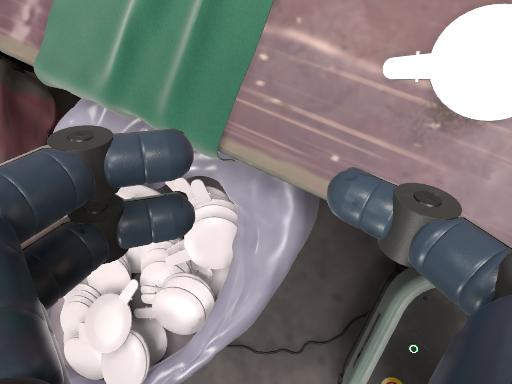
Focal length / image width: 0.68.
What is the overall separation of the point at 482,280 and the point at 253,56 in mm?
323

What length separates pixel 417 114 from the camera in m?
0.314

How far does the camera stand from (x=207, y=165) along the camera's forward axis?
0.501m

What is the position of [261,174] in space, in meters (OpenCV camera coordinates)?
(0.007, -0.023, 0.462)

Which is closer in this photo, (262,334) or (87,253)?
(87,253)

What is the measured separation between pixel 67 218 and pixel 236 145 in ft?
0.884

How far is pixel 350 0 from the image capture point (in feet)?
1.080

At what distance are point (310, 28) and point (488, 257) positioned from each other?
1.020 ft

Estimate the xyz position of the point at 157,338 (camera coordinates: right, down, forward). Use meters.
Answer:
(-0.176, 0.261, 0.626)

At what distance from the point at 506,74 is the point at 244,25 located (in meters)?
0.240

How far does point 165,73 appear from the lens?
1.255 feet

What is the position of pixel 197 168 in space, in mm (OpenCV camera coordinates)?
(-85, -34, 510)

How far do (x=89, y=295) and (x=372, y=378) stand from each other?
600mm

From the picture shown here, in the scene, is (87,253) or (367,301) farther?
(367,301)

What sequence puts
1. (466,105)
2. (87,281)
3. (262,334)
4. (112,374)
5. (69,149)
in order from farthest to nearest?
(262,334)
(87,281)
(112,374)
(466,105)
(69,149)

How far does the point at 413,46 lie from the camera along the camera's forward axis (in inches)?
12.38

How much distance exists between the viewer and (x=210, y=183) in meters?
0.606

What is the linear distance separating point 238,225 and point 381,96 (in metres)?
0.275

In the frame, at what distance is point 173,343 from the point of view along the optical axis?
2.066ft

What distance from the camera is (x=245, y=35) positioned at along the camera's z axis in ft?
1.170

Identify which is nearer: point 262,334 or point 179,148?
point 179,148

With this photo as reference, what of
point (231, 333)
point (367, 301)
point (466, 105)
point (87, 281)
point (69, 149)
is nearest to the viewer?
point (69, 149)

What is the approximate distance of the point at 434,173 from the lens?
0.311m
